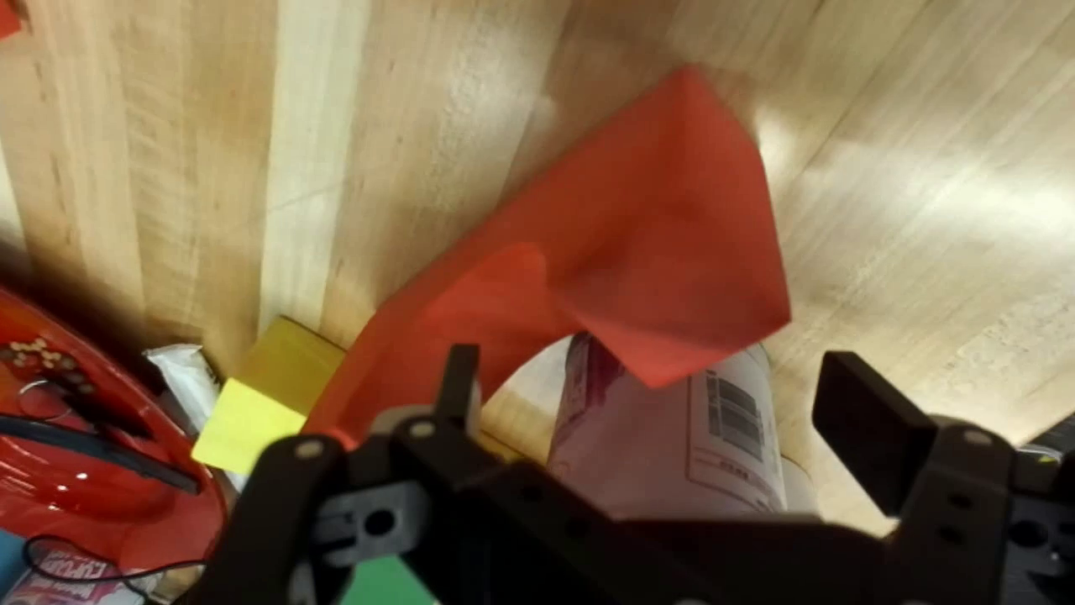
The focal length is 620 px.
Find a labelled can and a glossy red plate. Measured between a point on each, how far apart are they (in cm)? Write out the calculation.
Labelled can: at (666, 452), depth ≈ 16.2 cm
Glossy red plate: at (80, 498), depth ≈ 38.5 cm
Difference across the image ≈ 33.0 cm
Depth difference = 38.5 - 16.2 = 22.3 cm
Total distance = sqrt(difference across the image^2 + depth difference^2) = sqrt(33.0^2 + 22.3^2) = 39.8 cm
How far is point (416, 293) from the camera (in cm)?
20.7
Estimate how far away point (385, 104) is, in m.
0.190
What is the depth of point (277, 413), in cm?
23.7
